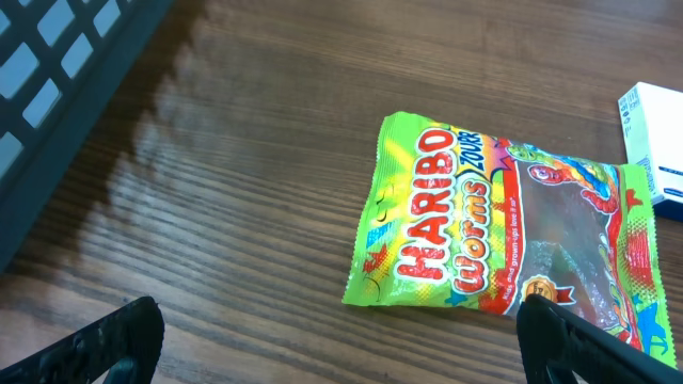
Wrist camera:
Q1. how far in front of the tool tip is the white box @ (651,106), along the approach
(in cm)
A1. Around 19.0 cm to go.

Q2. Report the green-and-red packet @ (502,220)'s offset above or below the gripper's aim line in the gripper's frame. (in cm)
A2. Go 2.2 cm down.

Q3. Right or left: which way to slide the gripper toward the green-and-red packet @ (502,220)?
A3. The answer is right.

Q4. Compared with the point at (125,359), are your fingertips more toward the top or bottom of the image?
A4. The fingertips are nearer the top of the image than the point at (125,359).

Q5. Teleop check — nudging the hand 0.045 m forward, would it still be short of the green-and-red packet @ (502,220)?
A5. Yes

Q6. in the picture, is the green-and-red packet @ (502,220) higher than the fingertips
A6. Yes.

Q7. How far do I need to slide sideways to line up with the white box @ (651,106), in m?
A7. Something like 0.233 m to the right.

